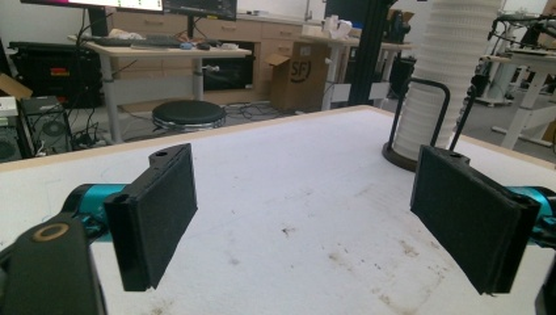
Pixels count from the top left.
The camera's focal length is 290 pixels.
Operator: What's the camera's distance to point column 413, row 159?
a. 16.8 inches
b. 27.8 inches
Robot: a.
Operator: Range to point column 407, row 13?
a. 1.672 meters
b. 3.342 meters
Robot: b.
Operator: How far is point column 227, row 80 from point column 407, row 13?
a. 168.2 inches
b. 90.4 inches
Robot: b.
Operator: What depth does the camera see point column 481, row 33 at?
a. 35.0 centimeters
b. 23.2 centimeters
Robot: a.
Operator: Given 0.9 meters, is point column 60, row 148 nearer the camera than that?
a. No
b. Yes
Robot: a.
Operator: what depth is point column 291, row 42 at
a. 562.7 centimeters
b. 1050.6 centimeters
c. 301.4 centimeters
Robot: c.
